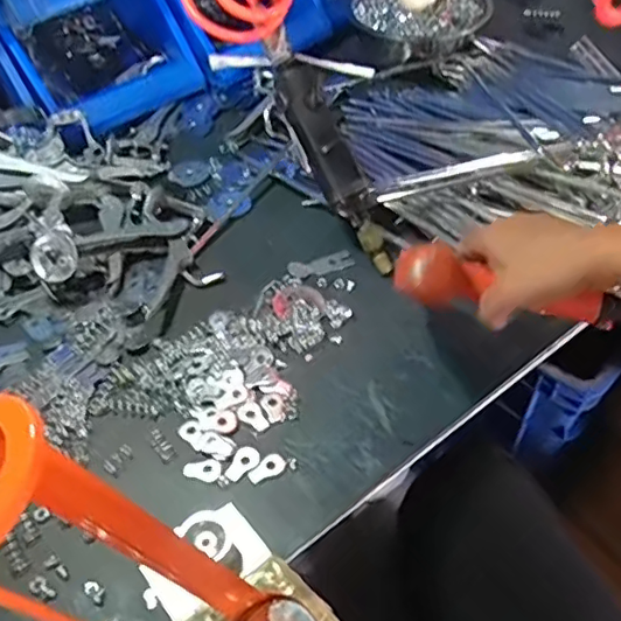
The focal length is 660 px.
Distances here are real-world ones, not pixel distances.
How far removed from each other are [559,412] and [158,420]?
495mm

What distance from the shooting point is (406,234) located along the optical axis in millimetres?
675

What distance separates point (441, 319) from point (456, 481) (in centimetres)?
13.7

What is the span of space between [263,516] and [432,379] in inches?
7.02

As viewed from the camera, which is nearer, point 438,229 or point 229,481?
point 229,481

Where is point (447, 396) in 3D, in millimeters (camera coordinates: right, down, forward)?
(111, 69, 531)

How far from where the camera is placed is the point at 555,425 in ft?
2.63

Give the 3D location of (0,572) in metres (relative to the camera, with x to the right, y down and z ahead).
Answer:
(-0.207, 0.175, 0.439)

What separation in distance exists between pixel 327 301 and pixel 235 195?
195 mm

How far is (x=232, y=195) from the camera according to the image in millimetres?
718

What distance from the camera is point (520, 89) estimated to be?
70.5 cm

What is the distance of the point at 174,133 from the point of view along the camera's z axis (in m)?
0.80

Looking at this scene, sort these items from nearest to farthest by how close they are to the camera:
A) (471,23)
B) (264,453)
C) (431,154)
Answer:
(264,453) → (431,154) → (471,23)

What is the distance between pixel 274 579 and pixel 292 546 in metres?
0.04

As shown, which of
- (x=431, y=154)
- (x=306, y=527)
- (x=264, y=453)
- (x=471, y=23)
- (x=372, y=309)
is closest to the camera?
(x=306, y=527)

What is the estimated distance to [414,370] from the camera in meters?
0.55

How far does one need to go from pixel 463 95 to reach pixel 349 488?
1.642ft

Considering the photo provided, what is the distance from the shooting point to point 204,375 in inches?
21.50

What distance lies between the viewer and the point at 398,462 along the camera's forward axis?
498 millimetres

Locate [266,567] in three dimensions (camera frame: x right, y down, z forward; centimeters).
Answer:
(-2.7, 16.1, 41.2)

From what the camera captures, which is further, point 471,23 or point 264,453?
point 471,23

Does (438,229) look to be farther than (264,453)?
Yes

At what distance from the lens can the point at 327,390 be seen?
0.54m
